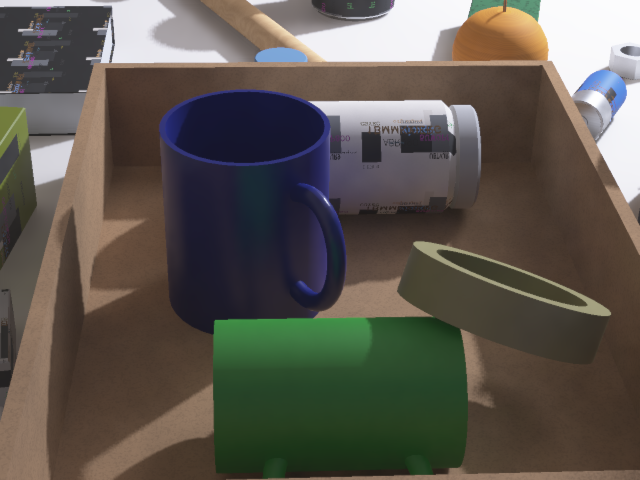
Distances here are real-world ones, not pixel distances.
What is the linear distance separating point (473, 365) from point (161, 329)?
0.557 feet

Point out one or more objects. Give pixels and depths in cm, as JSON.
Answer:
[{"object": "battery", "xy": [600, 99], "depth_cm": 85.8}, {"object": "mug", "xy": [249, 210], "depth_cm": 61.5}]

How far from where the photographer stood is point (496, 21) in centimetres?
89.1

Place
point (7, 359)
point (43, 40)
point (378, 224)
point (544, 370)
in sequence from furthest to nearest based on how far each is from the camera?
point (43, 40)
point (378, 224)
point (544, 370)
point (7, 359)

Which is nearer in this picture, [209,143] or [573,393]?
[573,393]

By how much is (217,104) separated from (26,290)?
0.507ft

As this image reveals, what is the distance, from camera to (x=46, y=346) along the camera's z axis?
551 millimetres

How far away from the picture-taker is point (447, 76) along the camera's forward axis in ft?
2.62

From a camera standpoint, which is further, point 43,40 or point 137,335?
point 43,40

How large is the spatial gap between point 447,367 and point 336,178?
220mm

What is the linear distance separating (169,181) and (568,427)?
23.7 cm

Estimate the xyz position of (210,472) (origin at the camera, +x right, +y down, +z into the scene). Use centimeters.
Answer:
(-5.1, 10.9, 56.8)

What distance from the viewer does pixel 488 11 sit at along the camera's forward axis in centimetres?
90.4

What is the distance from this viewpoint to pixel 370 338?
542 mm

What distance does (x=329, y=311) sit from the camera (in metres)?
0.68

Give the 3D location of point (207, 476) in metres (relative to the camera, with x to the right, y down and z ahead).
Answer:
(-0.052, 0.110, 0.566)

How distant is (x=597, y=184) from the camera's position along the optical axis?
673mm

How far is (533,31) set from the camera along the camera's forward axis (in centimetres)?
89.2
